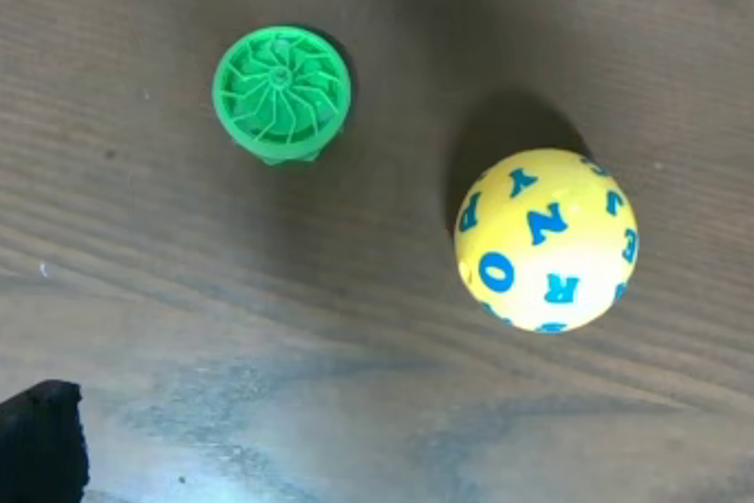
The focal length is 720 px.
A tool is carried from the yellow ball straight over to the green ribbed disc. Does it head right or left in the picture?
left
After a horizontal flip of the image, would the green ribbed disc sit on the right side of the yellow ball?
yes
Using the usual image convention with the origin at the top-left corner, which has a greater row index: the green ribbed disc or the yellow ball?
the yellow ball
